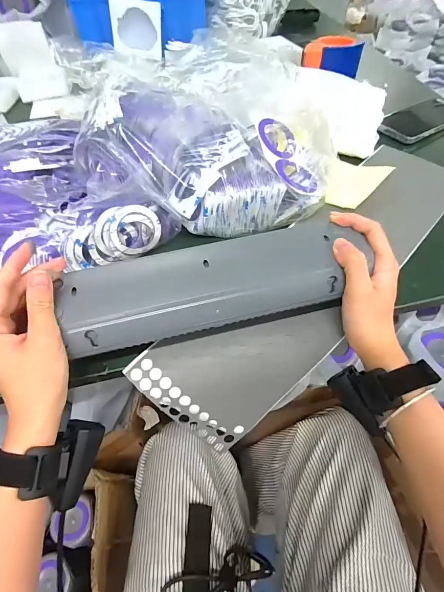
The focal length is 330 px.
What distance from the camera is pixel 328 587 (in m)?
0.386

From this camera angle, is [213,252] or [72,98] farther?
[72,98]

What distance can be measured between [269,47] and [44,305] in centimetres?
74.6

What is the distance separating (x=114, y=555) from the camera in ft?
1.556

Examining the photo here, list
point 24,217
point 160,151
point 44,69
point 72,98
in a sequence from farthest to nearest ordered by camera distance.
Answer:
point 44,69
point 72,98
point 160,151
point 24,217

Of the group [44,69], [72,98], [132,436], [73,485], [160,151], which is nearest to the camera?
[73,485]

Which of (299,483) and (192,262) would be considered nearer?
(192,262)

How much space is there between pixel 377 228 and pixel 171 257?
19.4cm

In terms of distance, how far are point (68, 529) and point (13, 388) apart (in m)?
0.520

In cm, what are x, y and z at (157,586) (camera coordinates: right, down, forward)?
(-7.6, 34.2, 38.6)

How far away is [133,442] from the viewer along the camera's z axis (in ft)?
1.910

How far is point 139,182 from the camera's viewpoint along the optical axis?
1.256ft

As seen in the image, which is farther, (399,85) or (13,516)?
(399,85)

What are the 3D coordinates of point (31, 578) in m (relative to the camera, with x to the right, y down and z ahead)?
(-0.136, 0.202, 0.234)

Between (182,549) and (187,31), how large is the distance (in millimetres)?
977

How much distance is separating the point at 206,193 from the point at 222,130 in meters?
0.091

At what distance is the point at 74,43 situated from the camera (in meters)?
0.763

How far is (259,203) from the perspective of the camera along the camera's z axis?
0.403 m

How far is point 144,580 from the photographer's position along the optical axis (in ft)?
1.308

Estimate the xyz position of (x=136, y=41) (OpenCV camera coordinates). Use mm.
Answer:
(-189, -566, 726)

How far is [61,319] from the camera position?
272 mm

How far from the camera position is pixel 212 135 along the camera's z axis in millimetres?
403

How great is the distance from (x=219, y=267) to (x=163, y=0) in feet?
2.360
